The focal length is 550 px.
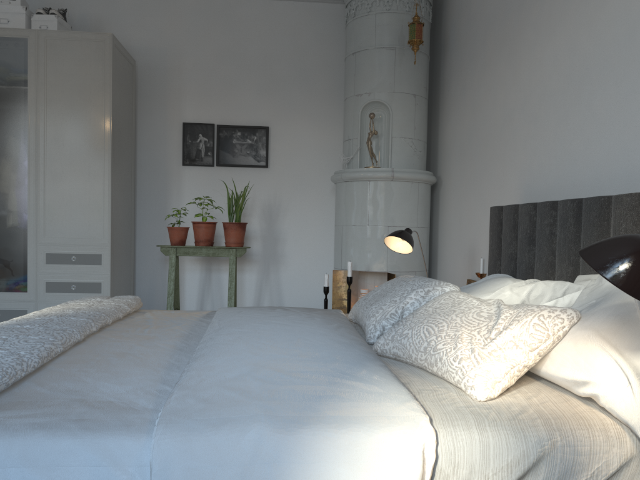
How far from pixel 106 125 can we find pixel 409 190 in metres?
2.08

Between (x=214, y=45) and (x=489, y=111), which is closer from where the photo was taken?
(x=489, y=111)

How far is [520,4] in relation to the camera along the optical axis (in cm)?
281

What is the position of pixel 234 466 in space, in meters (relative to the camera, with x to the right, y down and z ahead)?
(-0.16, 0.40, 1.02)

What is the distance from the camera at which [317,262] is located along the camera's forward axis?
4.57 meters

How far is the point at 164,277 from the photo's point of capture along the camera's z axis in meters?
4.47

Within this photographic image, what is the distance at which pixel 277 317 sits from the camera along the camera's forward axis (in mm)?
1873

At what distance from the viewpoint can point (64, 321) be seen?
5.70ft

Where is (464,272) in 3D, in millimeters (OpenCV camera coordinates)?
(928, 142, 3570)

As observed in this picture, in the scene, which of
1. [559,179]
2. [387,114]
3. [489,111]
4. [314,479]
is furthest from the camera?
[387,114]

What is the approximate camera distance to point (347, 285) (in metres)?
3.93

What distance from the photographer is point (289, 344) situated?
151 centimetres

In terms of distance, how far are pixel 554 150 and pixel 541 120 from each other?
0.20m

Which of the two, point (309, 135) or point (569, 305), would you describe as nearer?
point (569, 305)

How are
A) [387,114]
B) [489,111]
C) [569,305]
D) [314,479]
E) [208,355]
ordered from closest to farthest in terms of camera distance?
[314,479] → [208,355] → [569,305] → [489,111] → [387,114]

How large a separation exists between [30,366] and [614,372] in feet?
4.40

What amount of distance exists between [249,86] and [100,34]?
1199 millimetres

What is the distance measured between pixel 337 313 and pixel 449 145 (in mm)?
2086

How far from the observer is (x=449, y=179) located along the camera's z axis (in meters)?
3.92

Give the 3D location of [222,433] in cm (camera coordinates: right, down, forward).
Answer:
(-19, 35, 106)

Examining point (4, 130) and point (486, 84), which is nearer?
point (486, 84)

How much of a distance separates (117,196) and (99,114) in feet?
1.84

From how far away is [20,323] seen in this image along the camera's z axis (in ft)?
5.61
